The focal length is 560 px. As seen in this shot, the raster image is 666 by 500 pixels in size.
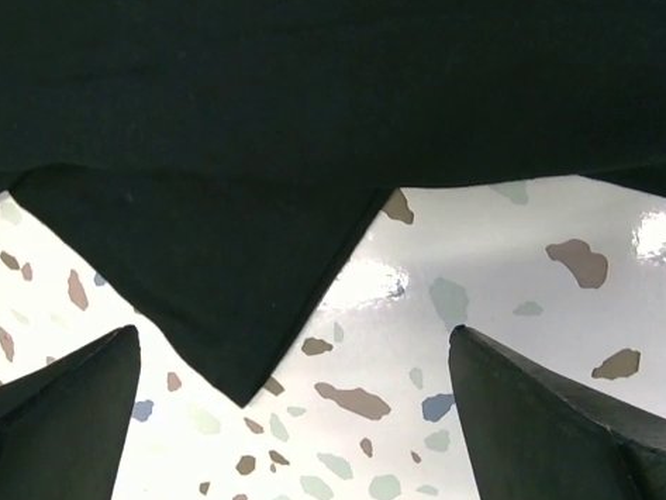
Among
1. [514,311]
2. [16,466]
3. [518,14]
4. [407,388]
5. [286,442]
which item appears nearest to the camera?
[16,466]

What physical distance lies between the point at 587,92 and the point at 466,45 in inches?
1.46

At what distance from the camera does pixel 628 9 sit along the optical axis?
154mm

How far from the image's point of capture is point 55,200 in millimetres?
249

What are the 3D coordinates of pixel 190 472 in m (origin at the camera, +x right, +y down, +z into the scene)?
(-0.070, 0.110, 0.264)

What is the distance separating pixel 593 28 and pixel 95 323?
235 mm

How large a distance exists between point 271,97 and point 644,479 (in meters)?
0.16

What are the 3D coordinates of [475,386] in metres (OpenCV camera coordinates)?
(0.033, 0.032, 0.129)

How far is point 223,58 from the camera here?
7.78 inches

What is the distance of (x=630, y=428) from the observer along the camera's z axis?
0.266ft

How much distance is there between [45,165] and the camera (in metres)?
0.25

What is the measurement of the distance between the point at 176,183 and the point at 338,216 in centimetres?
7.1

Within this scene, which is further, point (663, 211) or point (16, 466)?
point (663, 211)

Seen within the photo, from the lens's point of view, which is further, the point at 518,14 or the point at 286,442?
the point at 286,442

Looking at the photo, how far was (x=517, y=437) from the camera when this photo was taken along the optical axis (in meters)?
0.10

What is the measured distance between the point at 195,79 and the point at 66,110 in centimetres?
6.5

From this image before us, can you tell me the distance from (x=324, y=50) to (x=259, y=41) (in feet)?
0.08

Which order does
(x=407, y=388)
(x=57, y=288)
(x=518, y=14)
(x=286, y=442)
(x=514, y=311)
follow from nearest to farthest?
(x=518, y=14) < (x=514, y=311) < (x=407, y=388) < (x=286, y=442) < (x=57, y=288)

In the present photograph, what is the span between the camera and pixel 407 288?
0.20 meters

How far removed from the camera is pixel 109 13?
21.0 cm

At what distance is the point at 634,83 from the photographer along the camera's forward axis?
0.16 m

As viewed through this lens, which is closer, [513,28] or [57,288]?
[513,28]

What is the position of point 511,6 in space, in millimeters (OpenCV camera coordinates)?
(51, -70, 164)
